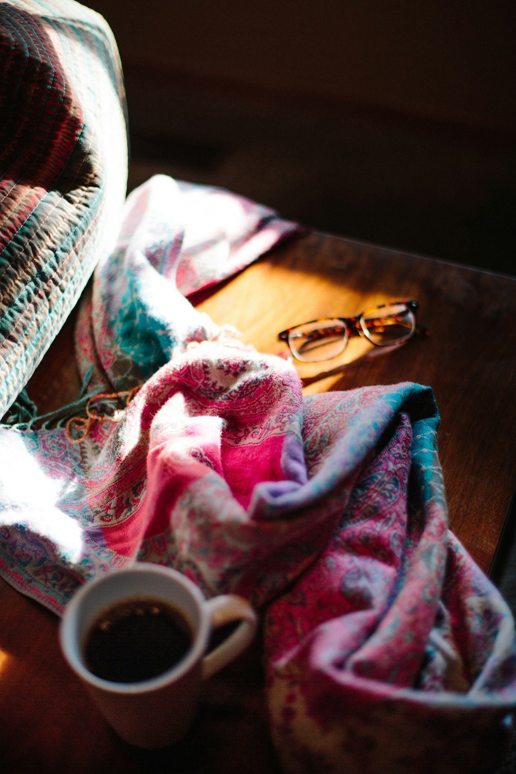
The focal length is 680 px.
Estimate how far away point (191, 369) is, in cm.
55.1
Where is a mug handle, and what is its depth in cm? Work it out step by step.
Position in the image: (237, 638)
Edges: (210, 676), (238, 597)
Apparent size = sqrt((238 - 210)^2 + (676 - 597)^2) = 84 px
Real size: about 4.7 cm
Distance from the camera = focal length * real size / apparent size = 680 * 4.7 / 84 = 38.0 cm
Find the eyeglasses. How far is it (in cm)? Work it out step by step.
Position in the image: (342, 329)
Edges: (280, 340), (414, 318)
Apparent size = sqrt((414 - 280)^2 + (340 - 318)^2) = 136 px
Real size: about 13.5 cm
Distance from the camera = focal length * real size / apparent size = 680 * 13.5 / 136 = 67.5 cm
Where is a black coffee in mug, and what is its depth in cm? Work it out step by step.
Position in the image: (136, 640)
Edges: (83, 656), (189, 624)
Apparent size = sqrt((189 - 83)^2 + (656 - 624)^2) = 111 px
Real size: about 6.2 cm
Distance from the camera = focal length * real size / apparent size = 680 * 6.2 / 111 = 38.0 cm
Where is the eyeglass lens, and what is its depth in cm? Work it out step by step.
Position in the image: (318, 340)
Edges: (290, 346), (347, 334)
Apparent size = sqrt((347 - 290)^2 + (346 - 334)^2) = 58 px
Real size: about 5.7 cm
Distance from the camera = focal length * real size / apparent size = 680 * 5.7 / 58 = 66.8 cm
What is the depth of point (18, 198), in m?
0.554
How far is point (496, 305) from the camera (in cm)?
69.6
